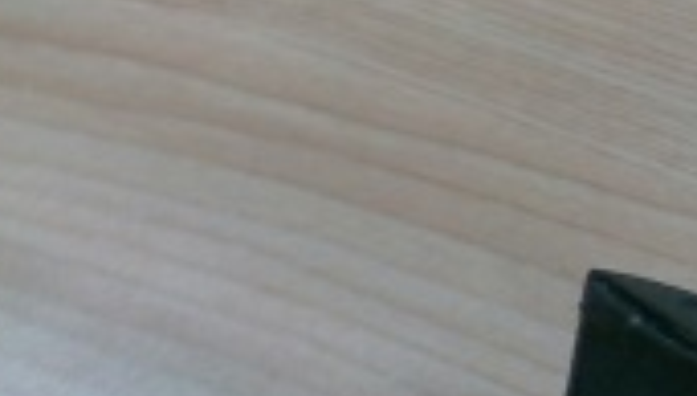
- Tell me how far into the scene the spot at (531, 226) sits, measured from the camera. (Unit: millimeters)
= 140
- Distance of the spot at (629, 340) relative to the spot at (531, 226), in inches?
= 2.1
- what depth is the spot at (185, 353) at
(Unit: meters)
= 0.123
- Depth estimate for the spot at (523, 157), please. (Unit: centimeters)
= 14.7
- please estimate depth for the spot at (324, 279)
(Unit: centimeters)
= 13.1
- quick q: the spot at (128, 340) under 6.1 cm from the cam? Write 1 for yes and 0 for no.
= 0
